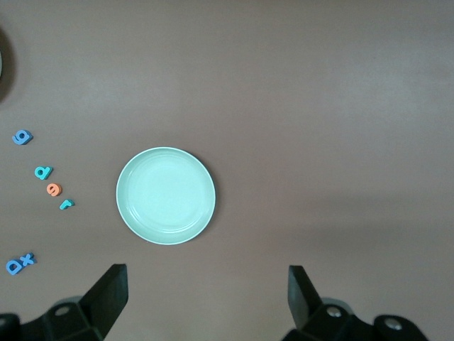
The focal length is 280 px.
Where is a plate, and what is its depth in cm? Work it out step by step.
Pixel: (166, 195)
Edges: (116, 196), (215, 196)
Size in pixels = 215 - 116 = 99 px
Physical size: about 19.8 cm
Depth = focal length * physical size / size in pixels = 280 * 19.8 / 99 = 56.0 cm
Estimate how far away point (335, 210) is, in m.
0.567
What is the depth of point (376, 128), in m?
0.542
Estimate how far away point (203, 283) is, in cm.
59.6
